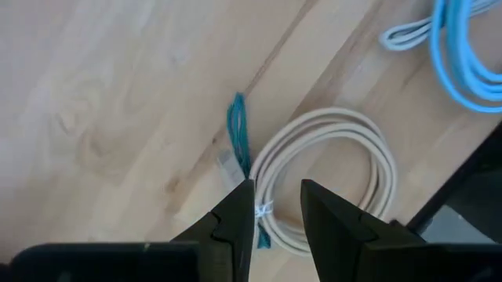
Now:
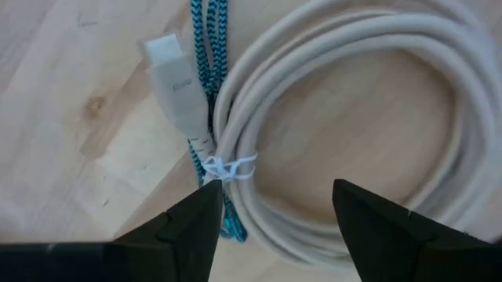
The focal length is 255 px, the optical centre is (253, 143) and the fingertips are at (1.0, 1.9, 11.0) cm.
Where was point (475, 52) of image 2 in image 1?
[373, 138]
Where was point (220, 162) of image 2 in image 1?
[254, 206]
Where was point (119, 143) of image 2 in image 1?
[189, 203]
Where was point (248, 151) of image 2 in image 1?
[270, 197]
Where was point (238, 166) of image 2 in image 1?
[266, 207]
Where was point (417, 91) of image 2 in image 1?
[351, 157]
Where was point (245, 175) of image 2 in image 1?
[269, 211]
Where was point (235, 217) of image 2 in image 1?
[265, 235]
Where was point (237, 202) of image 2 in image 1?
[266, 226]
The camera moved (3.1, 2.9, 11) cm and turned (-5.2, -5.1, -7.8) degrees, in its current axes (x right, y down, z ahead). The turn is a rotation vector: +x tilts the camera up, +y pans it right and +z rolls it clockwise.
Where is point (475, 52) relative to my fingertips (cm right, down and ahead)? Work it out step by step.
Match in image 1: (373, 138)
Lens distortion: small
Without the rotation = (373, 138) rotated by (5.2, 5.1, 7.8) degrees = (404, 133)
Disparity in y = 133 - 52 = 81 px
Pixels from centre = 133 - 143 = -10 px
Depth = (focal length * move down - pixels from centre * move ahead) / disparity = (255 * 2.9 - (-10) * 11) / 81 = (739.5 - (-110)) / 81 = 849.5 / 81 = 10.5 cm
Right of the camera: about 9.3 cm
Down from the camera: about -3.8 cm
Offset = (right, down, depth) - fingertips = (9.3, -3.8, 10.5) - (1.0, 1.9, 11.0) = (8.3, -5.7, -0.5) cm
Would the fingertips close on that exact spot? no
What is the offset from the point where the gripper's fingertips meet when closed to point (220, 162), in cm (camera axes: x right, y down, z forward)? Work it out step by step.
Match in image 1: (254, 206)
Lens distortion: small
Without the rotation = (254, 206) rotated by (5.2, 5.1, 7.8) degrees = (270, 183)
Disparity in x = 270 - 220 = 50 px
Pixels from centre = 270 - 253 = 17 px
Depth = (focal length * move right - pixels from centre * move ahead) / disparity = (255 * 3.1 - 17 * 11) / 50 = (790.5 - 187) / 50 = 603.5 / 50 = 12.1 cm
Right of the camera = (x - centre x) * depth / focal length = (220 - 253) * 12.1 / 255 = -1.6 cm
Down from the camera = (y - centre y) * depth / focal length = (162 - 143) * 12.1 / 255 = 0.9 cm
Offset = (right, down, depth) - fingertips = (-1.6, 0.9, 12.1) - (1.0, 1.9, 11.0) = (-2.6, -1.0, 1.1) cm
Would the fingertips close on that exact spot? maybe
